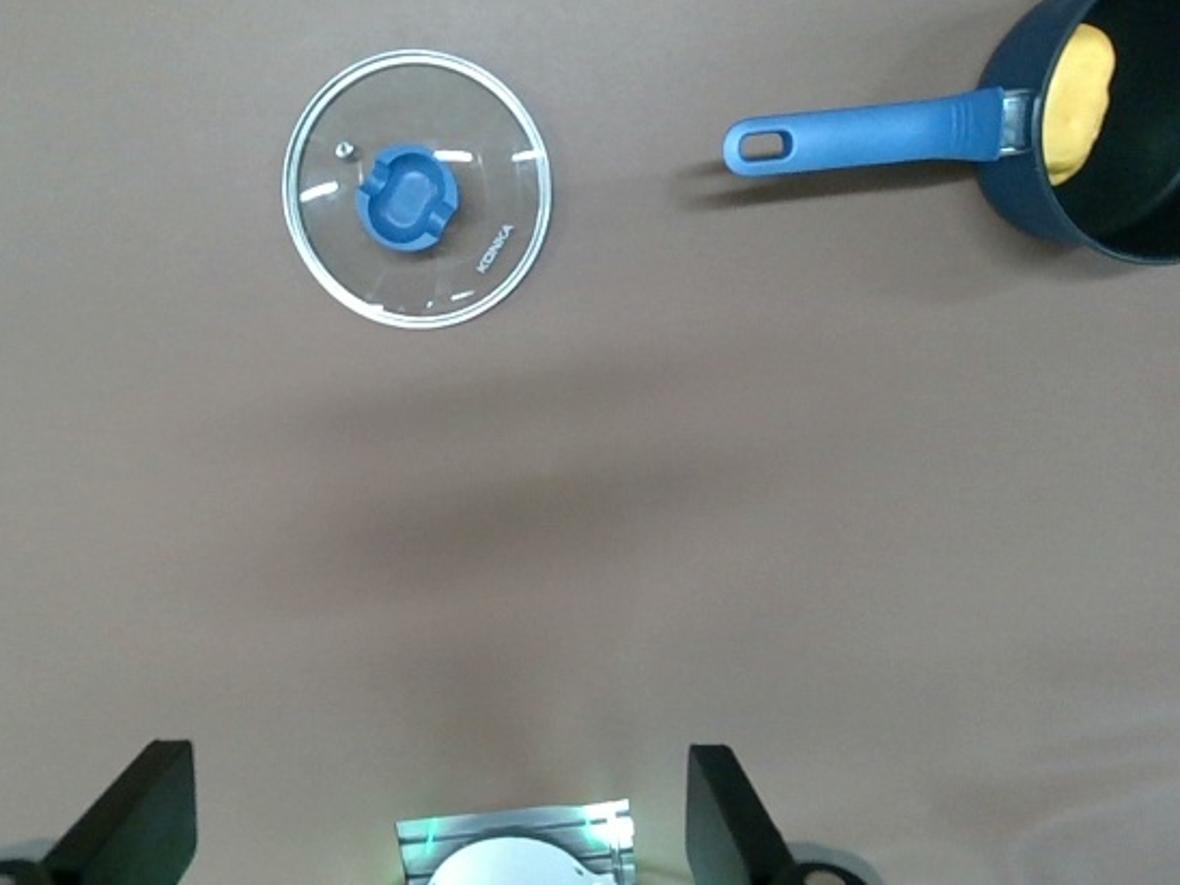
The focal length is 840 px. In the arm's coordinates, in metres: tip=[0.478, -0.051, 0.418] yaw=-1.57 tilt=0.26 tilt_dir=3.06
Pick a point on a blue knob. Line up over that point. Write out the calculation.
Blue knob: at (408, 197)
Where the gripper would land: (494, 324)
Gap right in the image: about -0.049 m
Gap up in the image: about 0.086 m
Image right, in the arm's axes = (cos(yaw), sin(yaw)) = (cos(-1.57), sin(-1.57)) = (0.001, -1.000)
Image up, in the arm's axes = (-sin(yaw), cos(yaw)) = (1.000, 0.001)
Move = gap right * image right + gap up * image up = -0.049 * (0.001, -1.000) + 0.086 * (1.000, 0.001) = (0.086, 0.049) m
Goal = tip + move = (0.478, -0.051) + (0.086, 0.049) = (0.564, -0.002) m
Distance to move = sqrt(0.086^2 + 0.049^2) = 0.099 m
Already lined up (within 0.02 m)? 0.099 >= 0.02, so no
